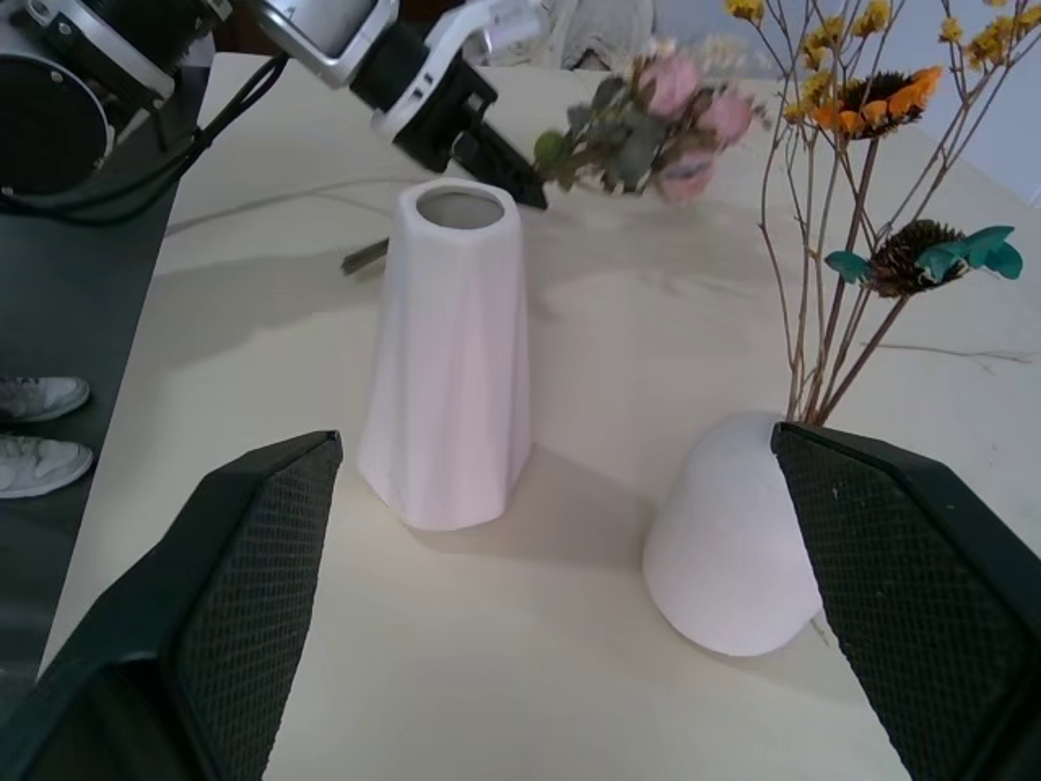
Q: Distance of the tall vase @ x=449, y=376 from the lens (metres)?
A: About 0.251 metres.
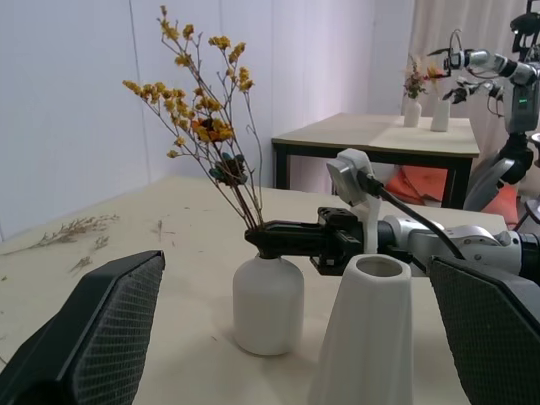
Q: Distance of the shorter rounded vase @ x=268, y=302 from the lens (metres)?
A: About 0.359 metres.
